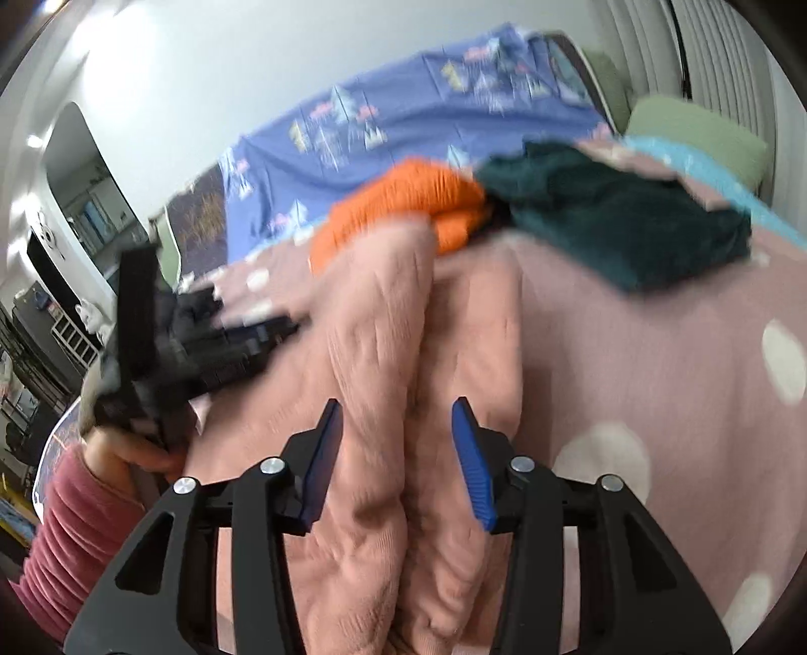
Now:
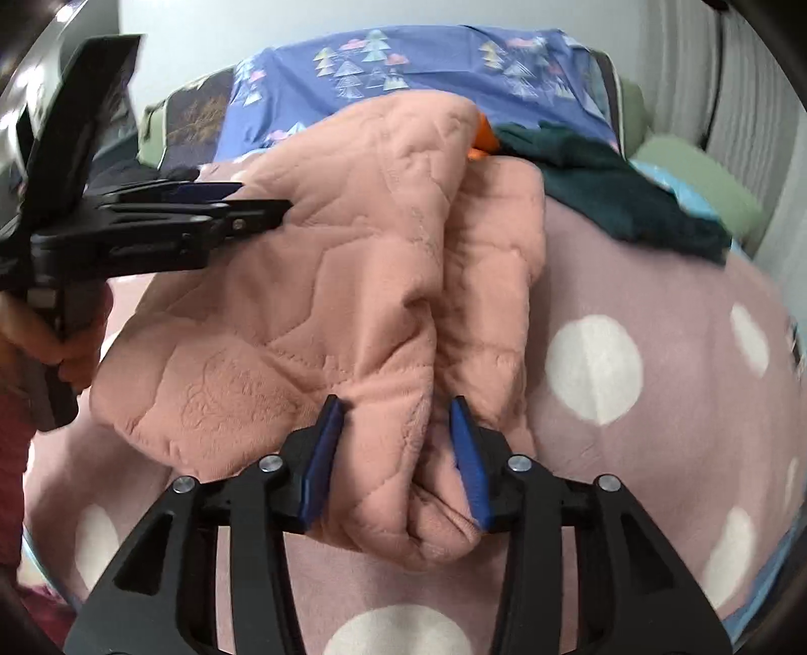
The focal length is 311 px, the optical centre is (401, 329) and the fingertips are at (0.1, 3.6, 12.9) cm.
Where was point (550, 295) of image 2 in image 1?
[550, 407]
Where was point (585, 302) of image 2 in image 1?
[588, 404]
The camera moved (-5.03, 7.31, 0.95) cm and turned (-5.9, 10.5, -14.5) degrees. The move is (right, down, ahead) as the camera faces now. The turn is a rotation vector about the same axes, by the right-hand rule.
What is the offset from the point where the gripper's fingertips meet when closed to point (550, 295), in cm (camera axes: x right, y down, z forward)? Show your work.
Same point in image 1: (550, 407)
Lens distortion: too large to triangulate
Depth by eye ≈ 19.2 cm
Right of the camera ≈ 10.1 cm
Down from the camera ≈ -2.3 cm
Offset = (right, down, depth) − fingertips = (10.1, -2.3, 19.2) − (0.1, 3.6, 12.9) = (10.0, -5.9, 6.3) cm
Between the fingers? no
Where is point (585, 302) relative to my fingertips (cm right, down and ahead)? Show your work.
Same point in image 1: (588, 404)
Lens distortion: too large to triangulate
Depth by eye ≈ 18.4 cm
Right of the camera ≈ 12.5 cm
Down from the camera ≈ -1.8 cm
Offset = (right, down, depth) − fingertips = (12.5, -1.8, 18.4) − (0.1, 3.6, 12.9) = (12.4, -5.4, 5.5) cm
Between the fingers? no
